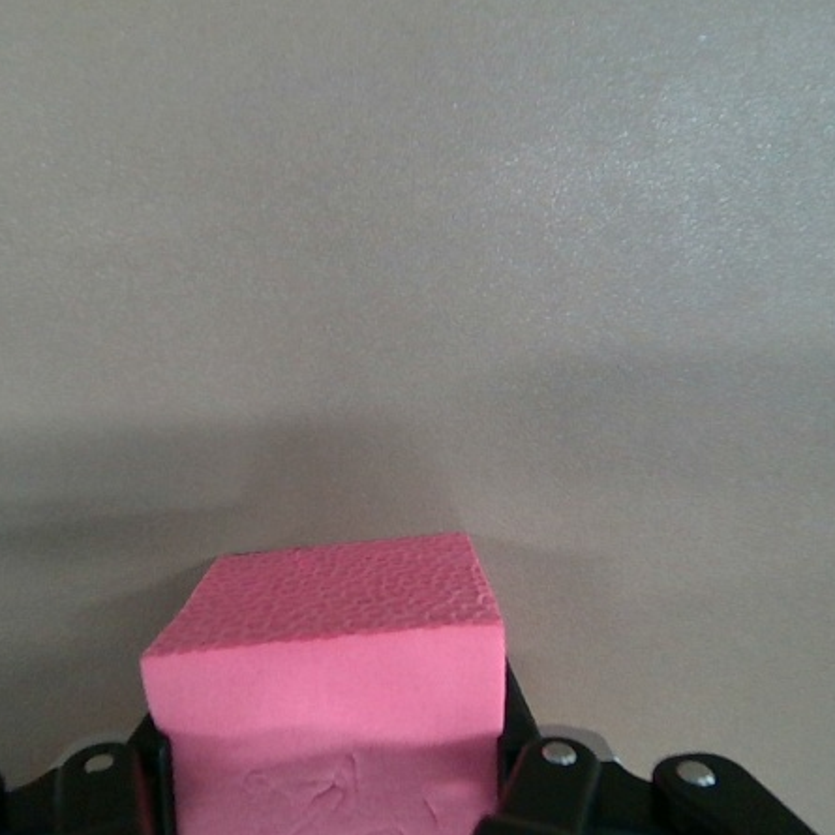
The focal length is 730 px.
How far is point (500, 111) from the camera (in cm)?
16.1
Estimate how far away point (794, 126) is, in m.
0.16
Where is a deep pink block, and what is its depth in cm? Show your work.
Location: (325, 680)
Opposite edges: (160, 728), (504, 694)
Size in pixels = sqrt((504 - 160)^2 + (728 - 694)^2) = 346 px
Actual size ≈ 5.8 cm
Depth = focal length * actual size / size in pixels = 730 * 5.8 / 346 = 12.2 cm
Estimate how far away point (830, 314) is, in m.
0.17
